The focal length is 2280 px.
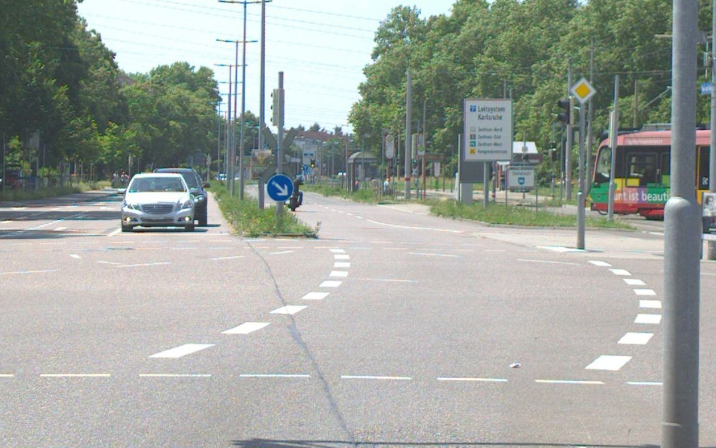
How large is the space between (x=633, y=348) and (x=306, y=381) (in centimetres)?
470

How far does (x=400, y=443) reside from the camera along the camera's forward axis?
12.6m

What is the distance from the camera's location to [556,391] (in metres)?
15.8

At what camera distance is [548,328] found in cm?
2233

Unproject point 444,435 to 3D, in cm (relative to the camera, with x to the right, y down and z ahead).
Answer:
(49, 120, 1305)

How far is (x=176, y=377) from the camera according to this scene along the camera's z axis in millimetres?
16243

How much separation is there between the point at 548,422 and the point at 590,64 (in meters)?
33.5

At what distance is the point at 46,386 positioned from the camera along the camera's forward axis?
15.6 meters

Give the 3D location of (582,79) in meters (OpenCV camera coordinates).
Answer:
(4.61, -2.96, 47.10)

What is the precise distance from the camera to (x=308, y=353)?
18.3 meters

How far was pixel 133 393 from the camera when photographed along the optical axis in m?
15.0

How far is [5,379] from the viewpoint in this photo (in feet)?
52.4

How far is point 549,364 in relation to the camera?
18155 millimetres

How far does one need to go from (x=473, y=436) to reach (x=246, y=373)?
380 cm

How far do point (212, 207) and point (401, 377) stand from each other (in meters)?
40.0

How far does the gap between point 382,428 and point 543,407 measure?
1806mm

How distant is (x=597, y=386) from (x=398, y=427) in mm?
3369

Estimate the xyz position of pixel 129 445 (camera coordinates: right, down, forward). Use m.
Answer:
(-1.24, 1.20, 12.36)
